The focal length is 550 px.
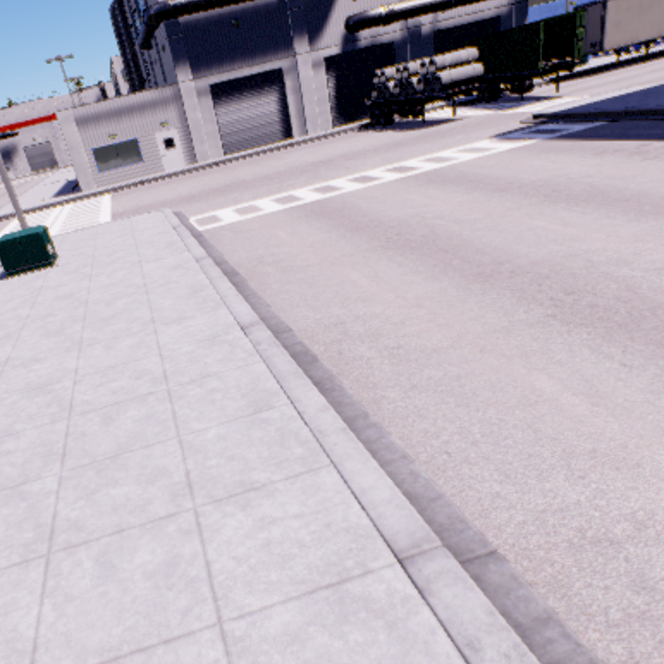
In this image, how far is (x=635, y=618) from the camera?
3424mm

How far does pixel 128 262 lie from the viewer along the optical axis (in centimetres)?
1367

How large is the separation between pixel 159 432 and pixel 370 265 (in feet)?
20.3

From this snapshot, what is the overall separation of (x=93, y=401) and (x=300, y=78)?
37.0 metres

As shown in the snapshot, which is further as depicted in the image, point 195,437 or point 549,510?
point 195,437

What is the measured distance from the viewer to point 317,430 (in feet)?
17.1

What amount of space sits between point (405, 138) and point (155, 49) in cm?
2450

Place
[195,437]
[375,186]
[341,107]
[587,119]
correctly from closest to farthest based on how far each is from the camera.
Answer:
[195,437], [375,186], [587,119], [341,107]

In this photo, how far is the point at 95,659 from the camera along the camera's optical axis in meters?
3.11

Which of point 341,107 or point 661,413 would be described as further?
point 341,107

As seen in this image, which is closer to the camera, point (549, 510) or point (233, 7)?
point (549, 510)

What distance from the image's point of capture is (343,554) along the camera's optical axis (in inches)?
148

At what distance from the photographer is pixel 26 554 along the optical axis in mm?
4066

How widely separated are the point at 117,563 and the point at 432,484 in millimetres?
2628

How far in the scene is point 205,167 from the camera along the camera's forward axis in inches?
1429

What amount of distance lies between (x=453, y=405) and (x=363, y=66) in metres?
39.8

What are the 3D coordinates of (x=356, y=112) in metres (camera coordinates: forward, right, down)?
(41.77, 1.37, -15.22)

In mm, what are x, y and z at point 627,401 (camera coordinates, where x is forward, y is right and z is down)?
(5558, 2682, 694)

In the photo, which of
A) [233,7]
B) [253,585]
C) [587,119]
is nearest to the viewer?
[253,585]

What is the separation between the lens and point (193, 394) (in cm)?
634

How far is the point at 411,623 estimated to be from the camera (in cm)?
320

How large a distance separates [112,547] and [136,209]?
2330cm

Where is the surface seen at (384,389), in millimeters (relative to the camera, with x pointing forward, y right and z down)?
(6379, 557, 687)
